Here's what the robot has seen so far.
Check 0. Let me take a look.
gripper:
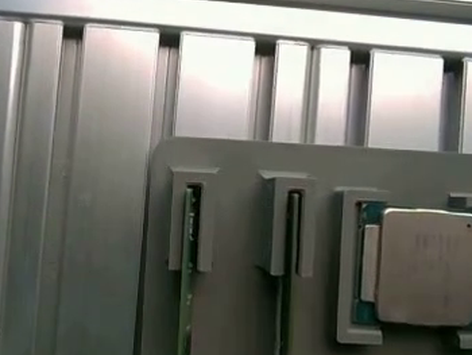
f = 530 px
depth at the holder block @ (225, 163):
21 centimetres
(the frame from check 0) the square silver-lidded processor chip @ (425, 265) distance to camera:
20 centimetres
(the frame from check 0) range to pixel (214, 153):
21 centimetres
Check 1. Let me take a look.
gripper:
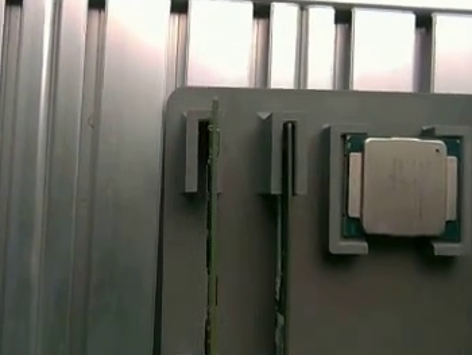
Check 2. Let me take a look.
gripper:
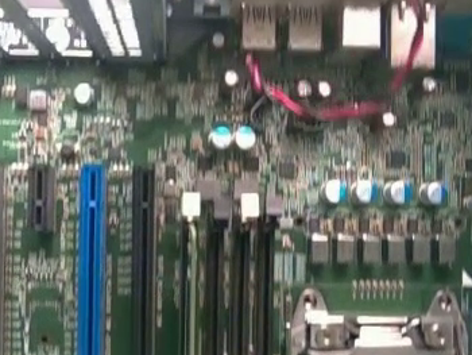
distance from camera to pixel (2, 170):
20 centimetres
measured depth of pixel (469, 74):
23 centimetres
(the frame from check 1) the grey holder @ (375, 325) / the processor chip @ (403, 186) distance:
7 centimetres
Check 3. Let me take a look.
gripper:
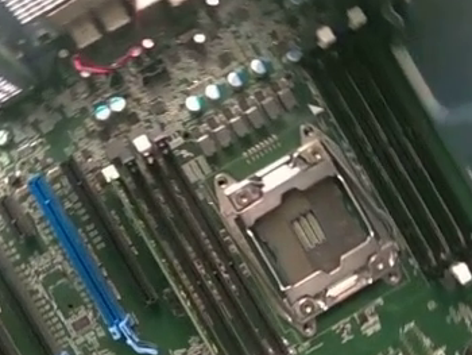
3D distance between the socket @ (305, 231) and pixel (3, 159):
17 centimetres
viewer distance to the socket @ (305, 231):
30 centimetres
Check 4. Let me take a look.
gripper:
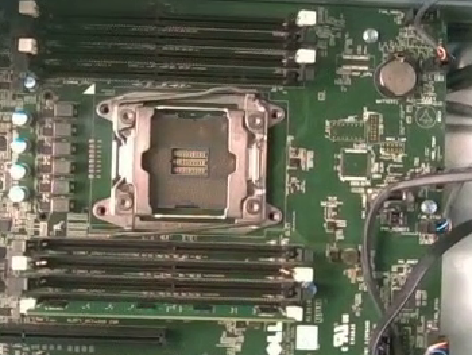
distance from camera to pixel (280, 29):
30 centimetres
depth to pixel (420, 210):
30 centimetres
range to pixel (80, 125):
29 centimetres
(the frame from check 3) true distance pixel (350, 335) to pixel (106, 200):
16 centimetres
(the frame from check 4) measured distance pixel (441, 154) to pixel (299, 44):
10 centimetres
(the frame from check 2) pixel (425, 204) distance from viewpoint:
23 centimetres
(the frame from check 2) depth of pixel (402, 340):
22 centimetres
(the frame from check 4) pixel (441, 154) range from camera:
31 centimetres
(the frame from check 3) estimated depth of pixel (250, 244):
30 centimetres
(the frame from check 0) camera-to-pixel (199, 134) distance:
22 centimetres
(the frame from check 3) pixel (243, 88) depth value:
30 centimetres
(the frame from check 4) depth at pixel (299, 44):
29 centimetres
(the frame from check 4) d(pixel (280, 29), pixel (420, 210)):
13 centimetres
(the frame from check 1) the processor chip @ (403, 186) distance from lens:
24 centimetres
